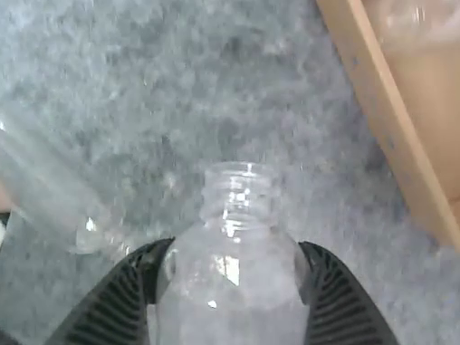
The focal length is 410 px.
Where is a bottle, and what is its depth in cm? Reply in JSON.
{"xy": [222, 328], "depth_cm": 10.6}
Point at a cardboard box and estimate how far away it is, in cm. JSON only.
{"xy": [445, 110], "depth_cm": 23.5}
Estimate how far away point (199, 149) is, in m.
0.23
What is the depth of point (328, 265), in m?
0.12
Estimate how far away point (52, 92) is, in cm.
22.6
